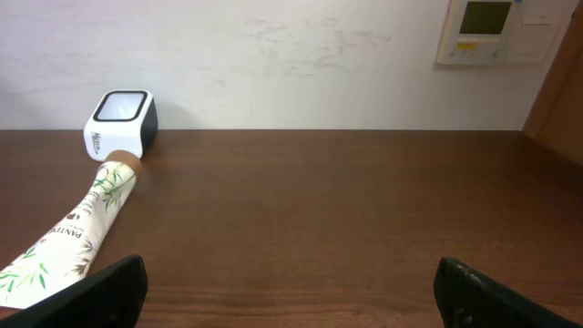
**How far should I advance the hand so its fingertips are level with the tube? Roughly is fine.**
0.13 metres forward.

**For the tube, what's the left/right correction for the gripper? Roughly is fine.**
It comes to 0.22 metres left.

